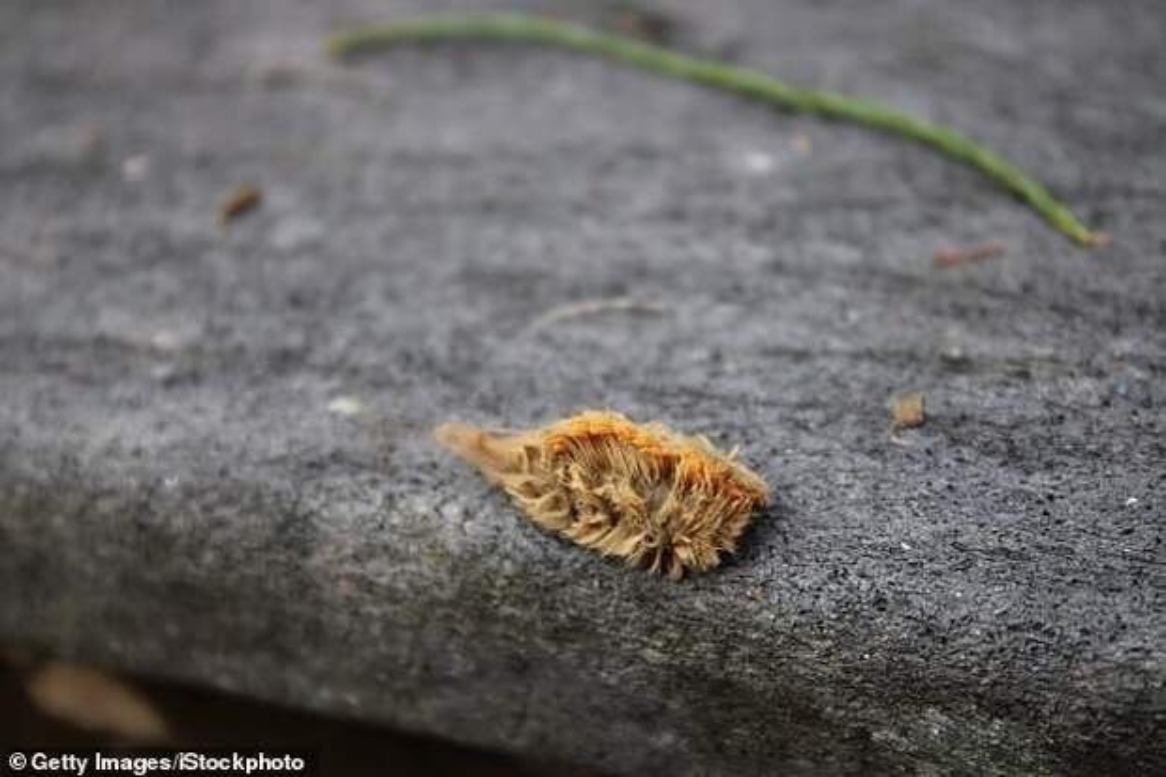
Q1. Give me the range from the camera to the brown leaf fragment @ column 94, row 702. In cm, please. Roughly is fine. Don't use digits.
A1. Nineteen centimetres.

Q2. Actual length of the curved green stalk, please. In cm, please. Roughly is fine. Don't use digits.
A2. Nine centimetres.

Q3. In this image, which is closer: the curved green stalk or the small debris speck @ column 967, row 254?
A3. The small debris speck.

